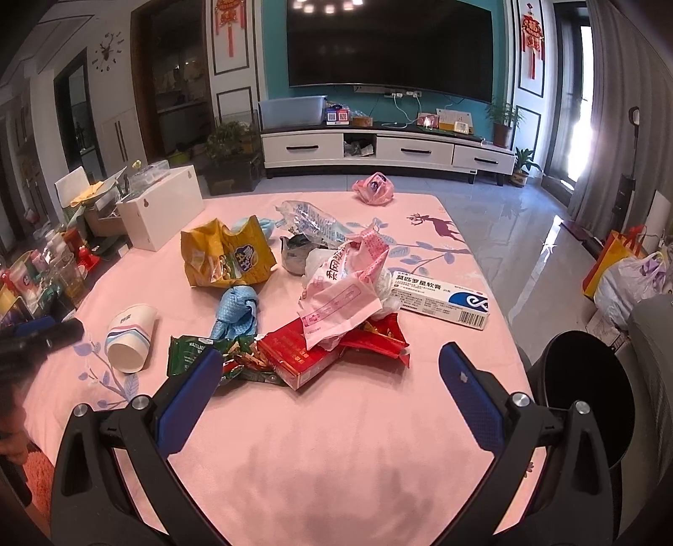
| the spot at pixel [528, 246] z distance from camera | 1.38 m. |
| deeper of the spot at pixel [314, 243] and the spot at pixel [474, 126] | The spot at pixel [474, 126]. |
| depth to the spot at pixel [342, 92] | 1.68 m. |
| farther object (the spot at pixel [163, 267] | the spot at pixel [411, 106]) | The spot at pixel [411, 106]. |
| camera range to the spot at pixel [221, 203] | 0.55 m. |
